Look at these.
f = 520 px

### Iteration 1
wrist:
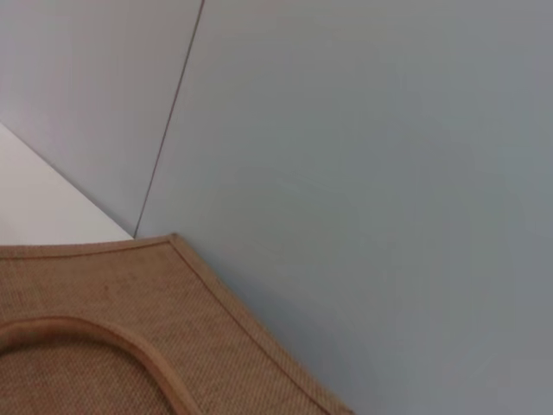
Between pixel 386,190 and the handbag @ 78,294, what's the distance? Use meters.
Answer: 0.242 meters
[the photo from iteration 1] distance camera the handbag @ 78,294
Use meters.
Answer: 0.398 meters
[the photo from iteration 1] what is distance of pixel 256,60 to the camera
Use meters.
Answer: 0.434 meters

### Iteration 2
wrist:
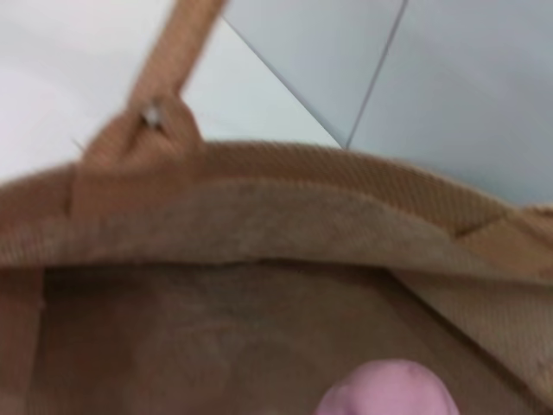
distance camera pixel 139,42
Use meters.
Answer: 0.595 meters
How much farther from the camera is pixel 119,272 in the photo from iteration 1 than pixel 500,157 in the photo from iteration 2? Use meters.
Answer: 0.063 meters

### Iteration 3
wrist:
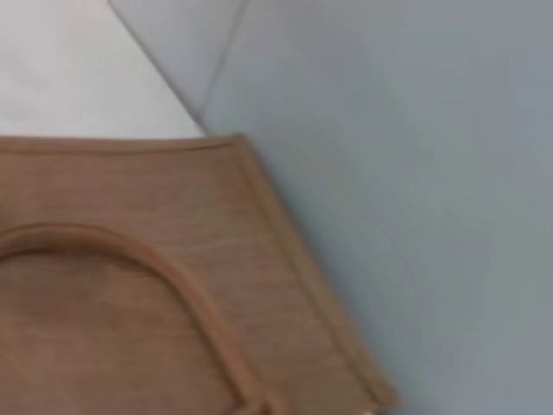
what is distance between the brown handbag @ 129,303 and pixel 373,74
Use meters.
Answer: 0.209 meters
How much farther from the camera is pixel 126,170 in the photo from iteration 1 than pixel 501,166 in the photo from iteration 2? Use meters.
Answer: 0.177 meters
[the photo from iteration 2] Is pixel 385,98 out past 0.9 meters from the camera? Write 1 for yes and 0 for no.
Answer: 0
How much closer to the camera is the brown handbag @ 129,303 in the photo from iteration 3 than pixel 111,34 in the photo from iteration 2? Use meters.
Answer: 0.286 meters
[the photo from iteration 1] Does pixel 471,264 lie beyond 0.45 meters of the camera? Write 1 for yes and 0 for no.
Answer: 0
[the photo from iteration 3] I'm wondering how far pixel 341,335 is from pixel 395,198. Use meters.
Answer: 0.095 meters
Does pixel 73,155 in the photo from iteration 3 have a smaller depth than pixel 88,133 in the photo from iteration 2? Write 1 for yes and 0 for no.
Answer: 1
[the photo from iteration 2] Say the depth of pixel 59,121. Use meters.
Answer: 0.460 meters
